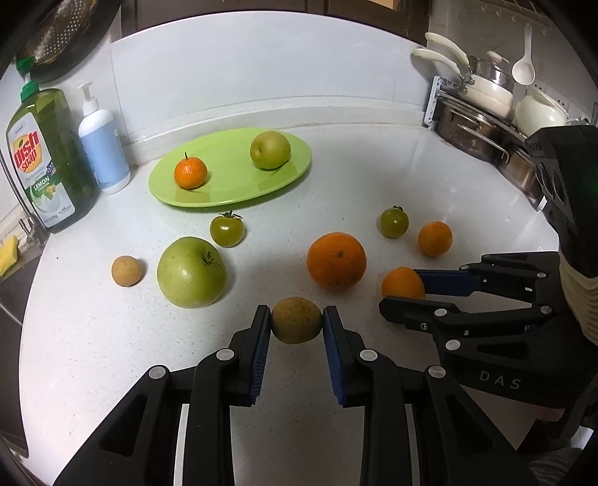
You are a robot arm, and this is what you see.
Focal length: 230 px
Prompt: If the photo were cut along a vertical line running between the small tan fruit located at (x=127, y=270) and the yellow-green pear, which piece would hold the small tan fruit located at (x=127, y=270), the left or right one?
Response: Left

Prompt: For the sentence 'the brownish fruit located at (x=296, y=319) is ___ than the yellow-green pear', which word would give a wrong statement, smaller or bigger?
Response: Bigger

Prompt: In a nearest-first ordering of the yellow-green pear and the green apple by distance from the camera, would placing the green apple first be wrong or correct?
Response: Correct

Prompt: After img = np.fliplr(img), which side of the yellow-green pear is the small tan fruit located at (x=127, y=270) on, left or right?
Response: Right

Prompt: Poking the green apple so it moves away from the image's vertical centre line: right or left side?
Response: Right

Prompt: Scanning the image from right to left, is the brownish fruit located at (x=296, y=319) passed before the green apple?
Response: Yes

